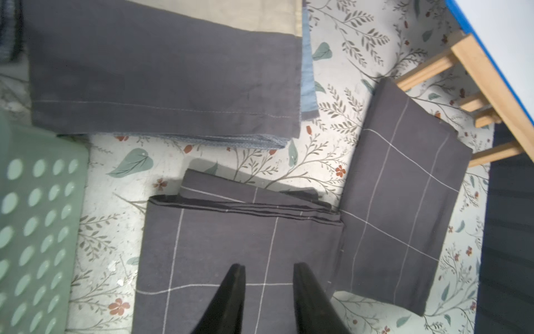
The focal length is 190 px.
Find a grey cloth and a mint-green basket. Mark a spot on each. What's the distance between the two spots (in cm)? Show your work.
Grey cloth: at (410, 158), depth ≈ 25.6 cm
Mint-green basket: at (47, 253), depth ≈ 11.5 cm
Gap in the image plane ≈ 33.9 cm
Depth gap = 25.6 - 11.5 = 14.1 cm
Total distance = sqrt(gap in the image plane^2 + depth gap^2) = sqrt(33.9^2 + 14.1^2) = 36.7 cm
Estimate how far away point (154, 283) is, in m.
0.147
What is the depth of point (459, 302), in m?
0.315
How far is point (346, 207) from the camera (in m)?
0.224
